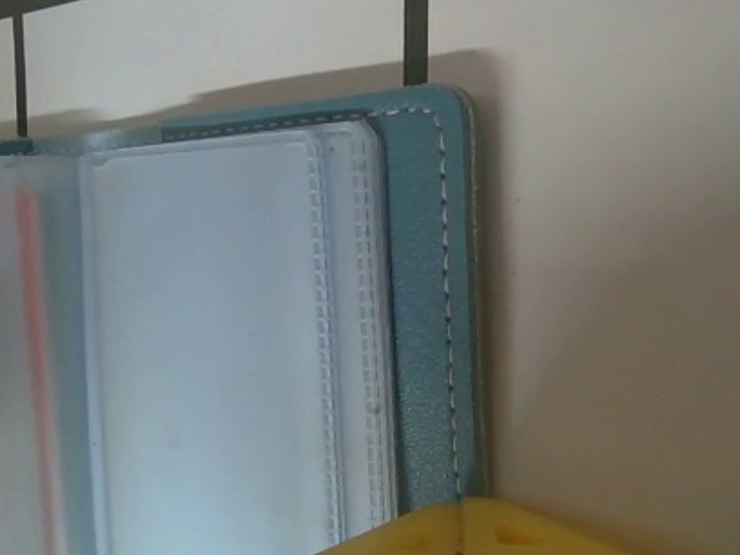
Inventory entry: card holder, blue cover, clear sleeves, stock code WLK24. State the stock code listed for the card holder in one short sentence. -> The card holder's stock code is WLK24.
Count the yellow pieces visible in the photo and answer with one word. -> One
Report the depth value at the card holder seen at [421, 287]. [cm] Leave out the unit. -> 9.1
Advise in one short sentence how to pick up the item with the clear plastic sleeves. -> Grip it gently by its stitched cover so the thin sleeves don't bend or tear.
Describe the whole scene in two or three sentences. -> An open blue card holder with pale stitching and clear plastic sleeves lies against a plain whitish surface. Dark narrow strips are visible near the top, and a yellow piece, probably part of the gripper, pokes in at the bottom edge.
Is the point at [612, 26] in front of the point at [131, 419], as seen from the camera? -> yes
Along the viewing direction, how far away is the point at [263, 499]? [cm] Leave out the unit. -> 11.0
Camera-wise, the point at [735, 223] or the point at [408, 365], which is closer? -> point at [735, 223]
